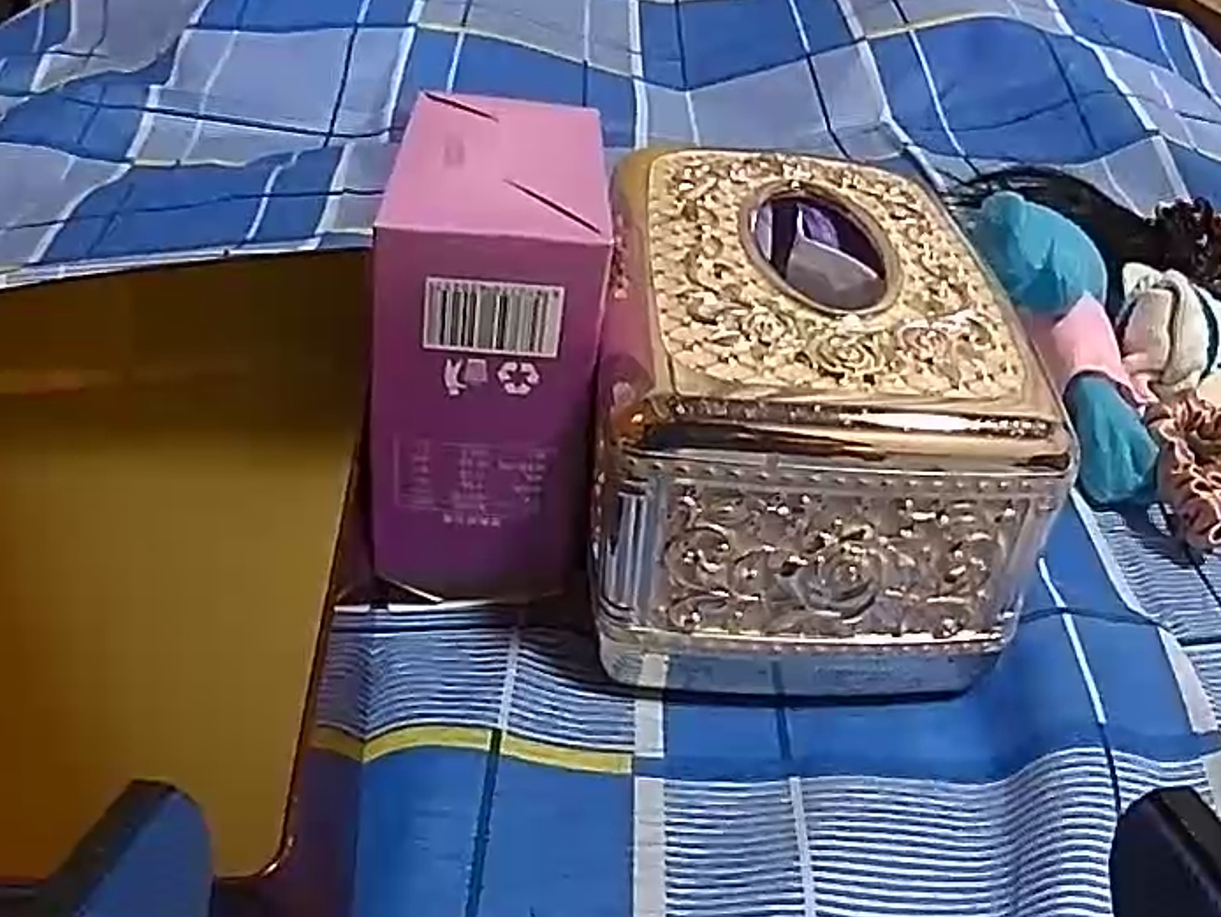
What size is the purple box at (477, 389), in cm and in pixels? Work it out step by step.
Real size ≈ 15.1 cm
Opposite edges: (457, 595), (507, 99)
Apparent size = √((507 - 457)² + (595 - 99)²) = 499 px
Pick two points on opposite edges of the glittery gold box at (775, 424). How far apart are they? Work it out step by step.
Real size ≈ 11.7 cm
Opposite edges: (602, 414), (1069, 441)
Apparent size = √((1069 - 602)² + (441 - 414)²) = 468 px
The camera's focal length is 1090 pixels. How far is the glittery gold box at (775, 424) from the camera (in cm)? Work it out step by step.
Depth = focal length · real size / apparent size = 1090 · 11.7 / 468 = 27.2 cm
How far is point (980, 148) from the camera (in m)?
0.680
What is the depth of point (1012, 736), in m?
0.293
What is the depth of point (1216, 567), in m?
0.362
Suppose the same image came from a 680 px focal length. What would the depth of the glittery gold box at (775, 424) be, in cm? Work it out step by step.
Depth = focal length · real size / apparent size = 680 · 11.7 / 468 = 17.0 cm
